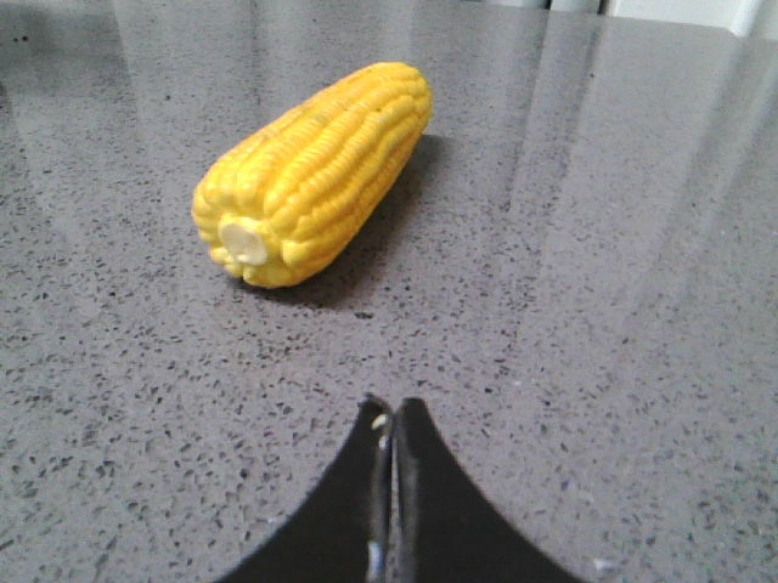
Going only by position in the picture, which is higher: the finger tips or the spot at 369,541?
the finger tips
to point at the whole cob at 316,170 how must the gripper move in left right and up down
2.4 cm to the left, 3.6 cm up
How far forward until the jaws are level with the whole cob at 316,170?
roughly 9.7 cm
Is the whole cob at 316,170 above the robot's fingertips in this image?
yes
